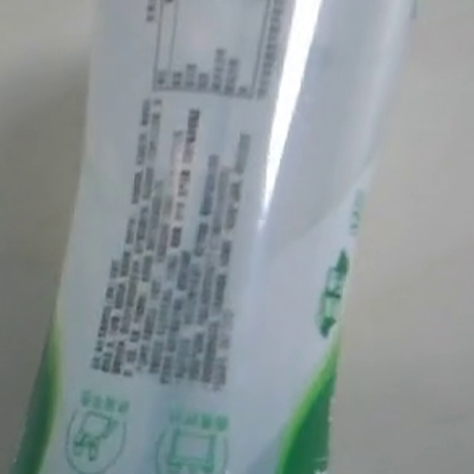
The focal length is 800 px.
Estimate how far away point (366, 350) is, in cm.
18.1
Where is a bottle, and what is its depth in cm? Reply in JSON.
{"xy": [193, 368], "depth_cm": 13.1}
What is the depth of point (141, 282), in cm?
13.4
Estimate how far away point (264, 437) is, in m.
0.133
